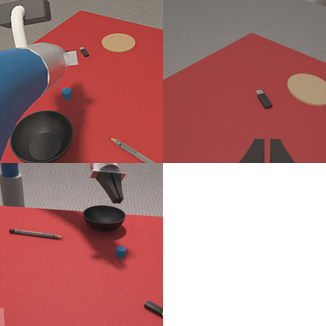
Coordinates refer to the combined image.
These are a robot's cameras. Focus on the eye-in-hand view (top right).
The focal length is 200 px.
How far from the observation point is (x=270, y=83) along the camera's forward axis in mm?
424

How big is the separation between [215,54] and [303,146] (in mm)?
298

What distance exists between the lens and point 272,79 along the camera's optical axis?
1.438 ft

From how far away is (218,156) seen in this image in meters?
0.282

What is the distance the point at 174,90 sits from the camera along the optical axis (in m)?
0.378

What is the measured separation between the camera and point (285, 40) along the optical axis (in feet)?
8.543

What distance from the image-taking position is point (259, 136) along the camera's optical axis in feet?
1.030

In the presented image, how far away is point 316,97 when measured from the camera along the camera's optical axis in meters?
0.398

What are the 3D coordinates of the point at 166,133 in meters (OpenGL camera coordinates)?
(-0.112, -0.075, -0.305)

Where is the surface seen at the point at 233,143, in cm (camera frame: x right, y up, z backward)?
(-1.5, -9.2, -30.0)

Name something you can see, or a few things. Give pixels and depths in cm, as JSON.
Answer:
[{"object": "plug", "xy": [264, 99], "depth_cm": 37.0}, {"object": "coaster", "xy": [310, 89], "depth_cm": 41.6}]

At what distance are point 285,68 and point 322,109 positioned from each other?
0.141 meters

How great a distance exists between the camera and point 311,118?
356 millimetres

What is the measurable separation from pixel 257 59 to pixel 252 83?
0.329 ft

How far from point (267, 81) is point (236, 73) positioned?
0.070m
